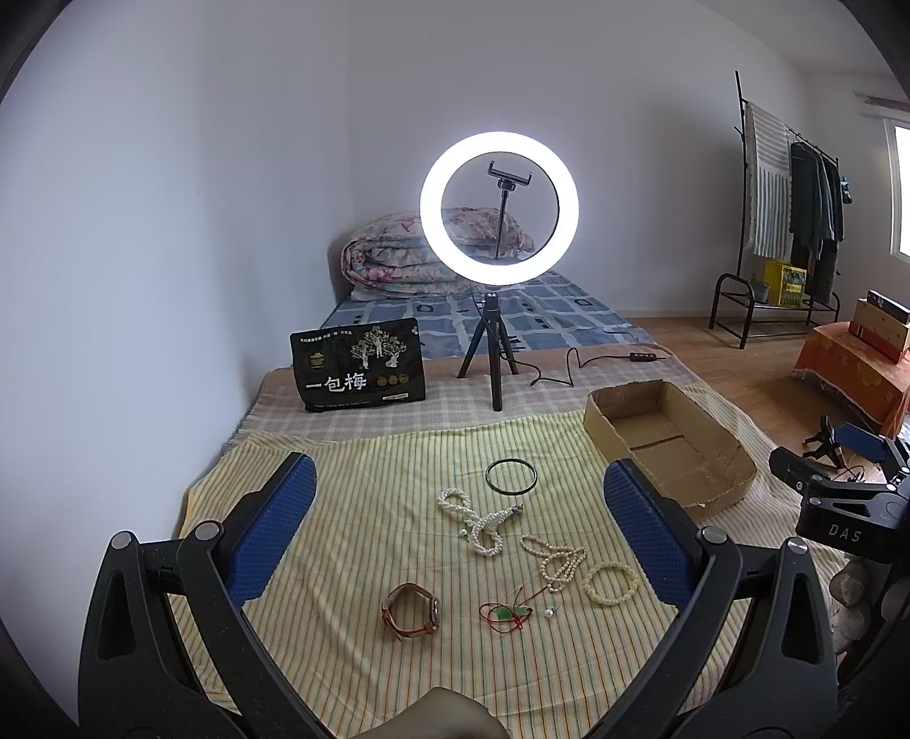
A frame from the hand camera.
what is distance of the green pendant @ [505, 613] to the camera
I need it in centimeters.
27.5 cm
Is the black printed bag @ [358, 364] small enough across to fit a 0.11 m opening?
no
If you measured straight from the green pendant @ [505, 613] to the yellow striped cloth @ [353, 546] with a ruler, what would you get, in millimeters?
187 mm
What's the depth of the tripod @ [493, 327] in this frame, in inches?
24.3 in
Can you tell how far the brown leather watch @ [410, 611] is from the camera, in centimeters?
28.0 cm
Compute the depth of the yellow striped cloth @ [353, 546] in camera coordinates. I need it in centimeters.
35.1 cm
